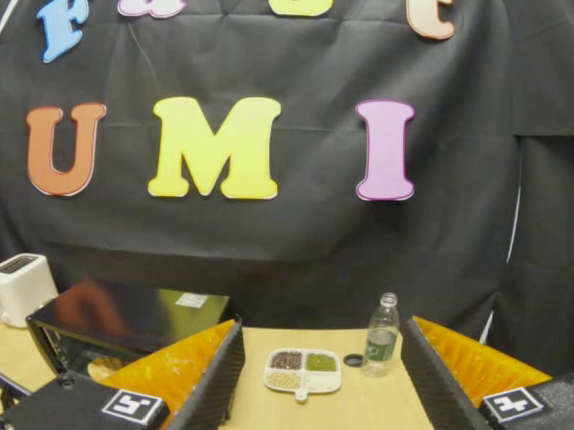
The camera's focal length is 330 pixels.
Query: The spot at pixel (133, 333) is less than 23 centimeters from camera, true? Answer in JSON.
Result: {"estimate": false}
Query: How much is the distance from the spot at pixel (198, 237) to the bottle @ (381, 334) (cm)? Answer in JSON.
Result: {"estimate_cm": 53.1}
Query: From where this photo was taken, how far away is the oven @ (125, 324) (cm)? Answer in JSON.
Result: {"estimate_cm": 46.9}
